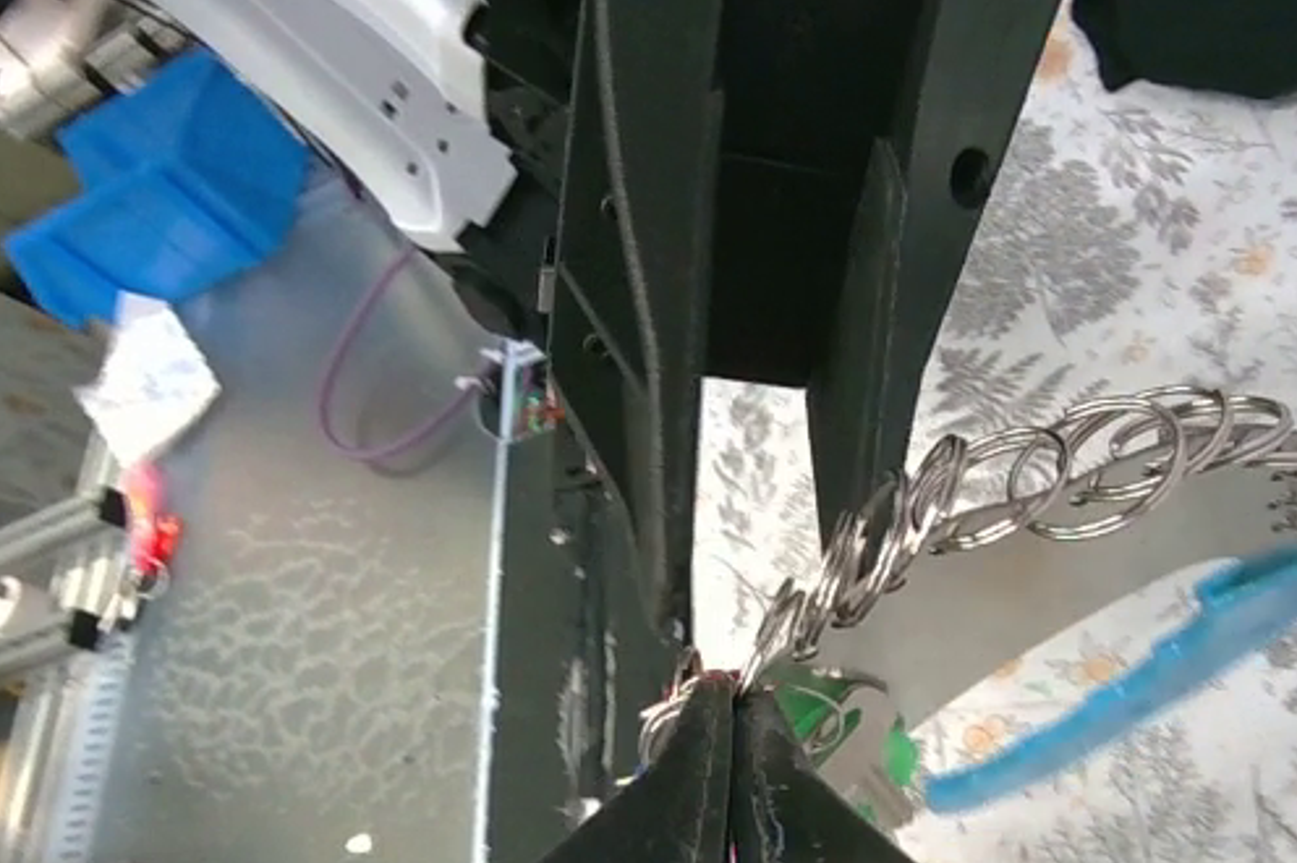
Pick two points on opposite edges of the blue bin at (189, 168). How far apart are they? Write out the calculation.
True size ≈ 18.2 cm
Opposite edges: (100, 108), (206, 286)
Apparent size = √((206 - 100)² + (286 - 108)²) = 207 px
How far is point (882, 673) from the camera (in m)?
0.163
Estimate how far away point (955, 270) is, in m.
0.177
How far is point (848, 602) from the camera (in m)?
0.159
